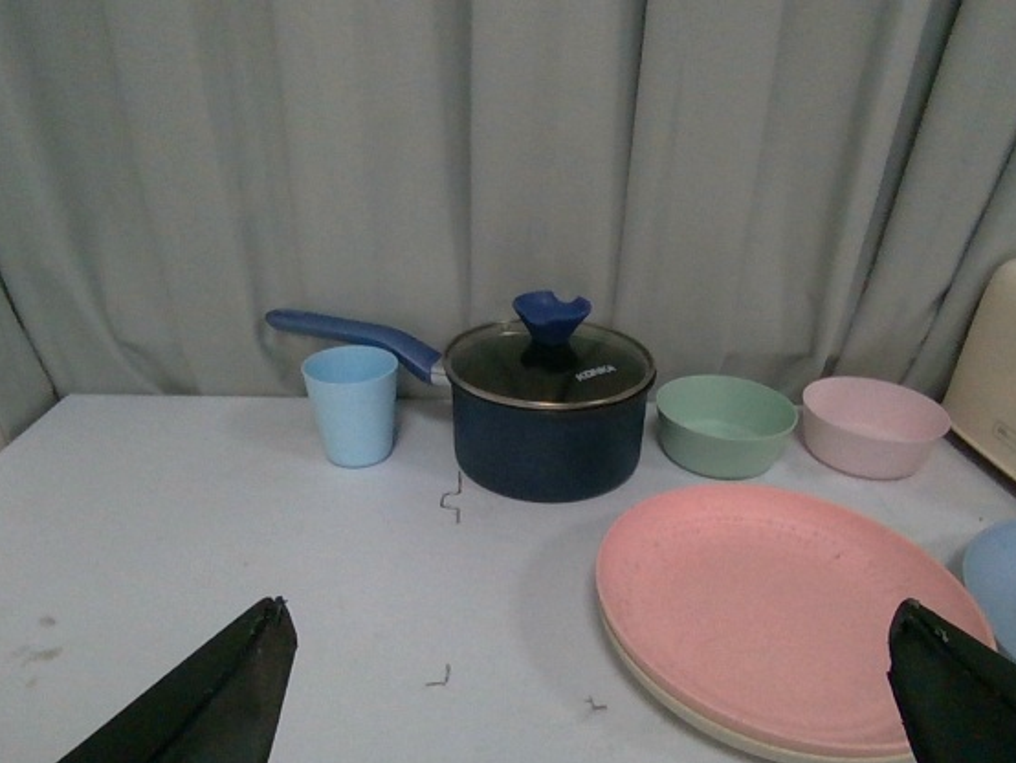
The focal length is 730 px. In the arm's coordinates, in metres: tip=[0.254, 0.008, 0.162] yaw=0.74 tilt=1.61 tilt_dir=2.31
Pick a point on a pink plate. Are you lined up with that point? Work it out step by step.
Pink plate: at (776, 606)
Where the gripper would land if it went straight down: below the picture
Gap right in the picture ≈ 0.170 m
Gap up in the picture ≈ 0.285 m
Picture right, in the arm's axes = (cos(yaw), sin(yaw)) = (cos(0.74), sin(0.74)) = (0.738, 0.674)
Picture up, in the arm's axes = (-sin(yaw), cos(yaw)) = (-0.674, 0.738)
Move = gap right * picture right + gap up * picture up = 0.170 * (0.738, 0.674) + 0.285 * (-0.674, 0.738) = (-0.067, 0.325) m
Target = tip + move = (0.254, 0.008) + (-0.067, 0.325) = (0.187, 0.333) m
Length of the move = sqrt((-0.067)^2 + 0.325^2) = 0.332 m
Lined up (within 0.02 m)? 0.332 >= 0.02, so no
